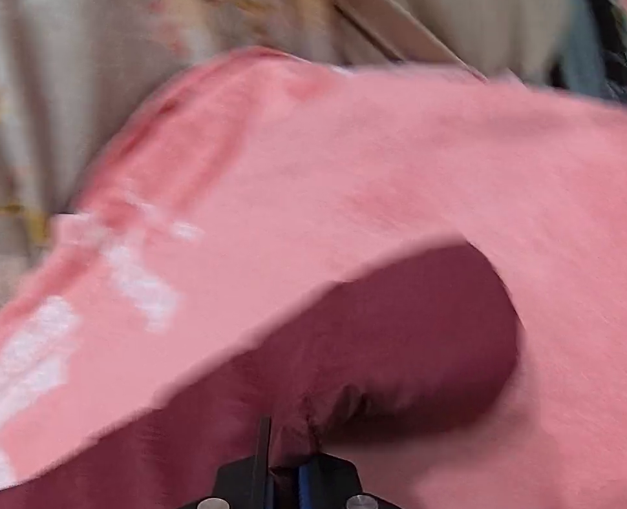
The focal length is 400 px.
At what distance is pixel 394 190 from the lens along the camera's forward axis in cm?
25.1

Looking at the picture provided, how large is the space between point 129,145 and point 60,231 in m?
0.131

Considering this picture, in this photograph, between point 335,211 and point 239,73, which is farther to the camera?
point 239,73

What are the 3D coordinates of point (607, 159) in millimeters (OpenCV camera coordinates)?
(182, -69, 196)

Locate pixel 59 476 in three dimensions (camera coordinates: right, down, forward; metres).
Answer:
(-0.159, 0.132, 0.185)

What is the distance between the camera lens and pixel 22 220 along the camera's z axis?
0.398 m

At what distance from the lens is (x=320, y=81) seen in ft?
1.394

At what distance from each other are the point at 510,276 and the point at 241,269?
0.165 m

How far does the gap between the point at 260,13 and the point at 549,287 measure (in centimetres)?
47.5

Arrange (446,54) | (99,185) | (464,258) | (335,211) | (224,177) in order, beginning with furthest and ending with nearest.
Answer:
(446,54), (99,185), (224,177), (335,211), (464,258)

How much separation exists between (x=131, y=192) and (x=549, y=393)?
17.25 inches

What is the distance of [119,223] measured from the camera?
1.354ft

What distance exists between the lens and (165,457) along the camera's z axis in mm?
169

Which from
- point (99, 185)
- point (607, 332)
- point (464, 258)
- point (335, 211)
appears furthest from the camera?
point (99, 185)

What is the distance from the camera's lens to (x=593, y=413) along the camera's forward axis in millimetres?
117

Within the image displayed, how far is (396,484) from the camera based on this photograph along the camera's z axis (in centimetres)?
13.2

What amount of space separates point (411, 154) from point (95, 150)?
14.63 inches

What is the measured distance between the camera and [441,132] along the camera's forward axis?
27.6 cm

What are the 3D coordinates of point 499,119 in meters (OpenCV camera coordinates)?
(0.135, -0.104, 0.262)

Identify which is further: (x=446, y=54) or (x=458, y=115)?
(x=446, y=54)

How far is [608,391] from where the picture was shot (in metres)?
0.119

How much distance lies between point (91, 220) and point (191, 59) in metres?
0.248

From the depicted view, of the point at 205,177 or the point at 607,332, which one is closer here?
the point at 607,332
